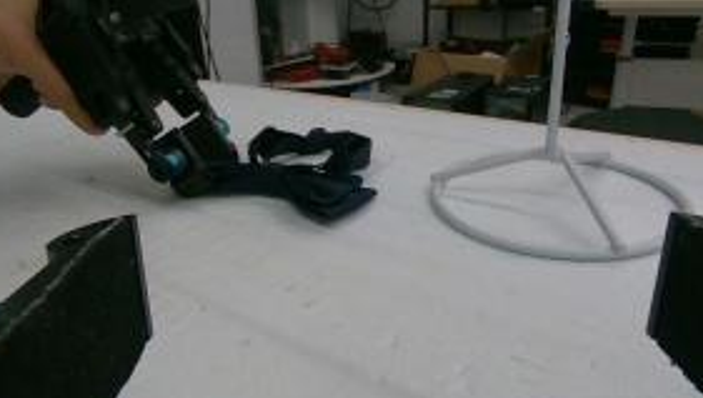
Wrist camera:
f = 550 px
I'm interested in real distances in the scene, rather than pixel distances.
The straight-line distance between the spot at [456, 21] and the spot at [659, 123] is 91.5 in.
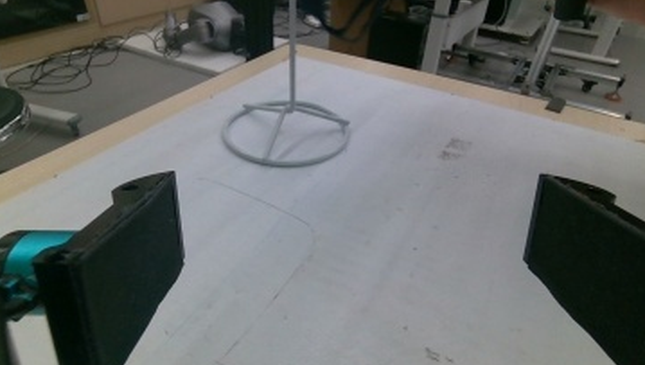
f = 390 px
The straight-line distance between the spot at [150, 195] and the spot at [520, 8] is 154.0 in.
